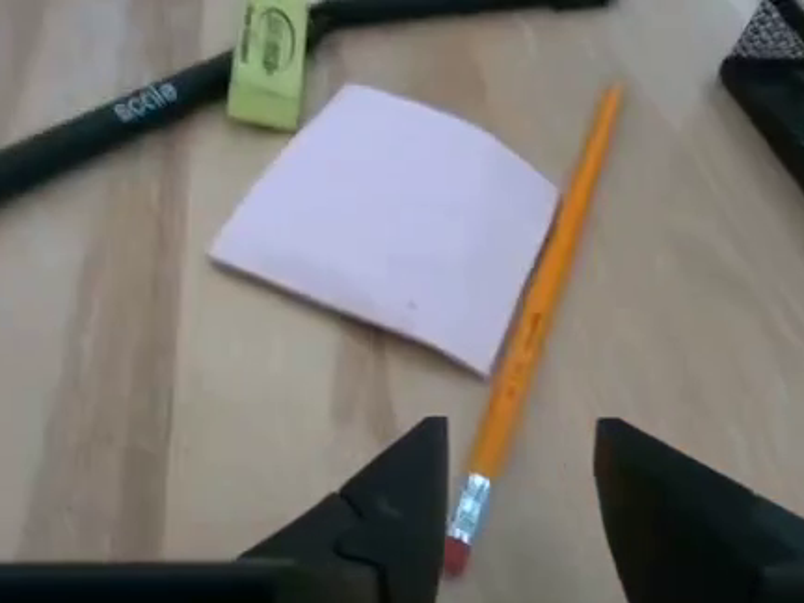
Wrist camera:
Question: Tell me the up/down offset of the black pen relative to the end effector's line of sight in the wrist image.
Answer: Up by 50mm.

Question: What is the Euclidean distance from the gripper fingertips to the orange pencil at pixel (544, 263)?
Answer: 69mm.

Question: Sideways distance, fingertips to the black pen?
Answer: Left by 118mm.

Question: how far up or down should you move the gripper, in its own frame, to line up on the yellow-green marker?
Answer: Up by 75mm.

